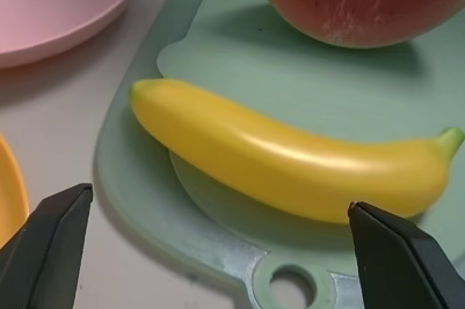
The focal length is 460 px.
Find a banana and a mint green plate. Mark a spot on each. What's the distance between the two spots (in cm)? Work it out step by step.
Banana: at (306, 174), depth ≈ 19.5 cm
Mint green plate: at (217, 37), depth ≈ 28.3 cm
Offset in the image plane ≈ 9.2 cm
Depth offset = 28.3 - 19.5 = 8.8 cm
Total distance = √(offset in the image plane² + depth offset²) = √(9.2² + 8.8²) = 12.7 cm
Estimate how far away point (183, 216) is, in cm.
21.3
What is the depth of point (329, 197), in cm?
19.5
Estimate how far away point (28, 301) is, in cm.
8.0
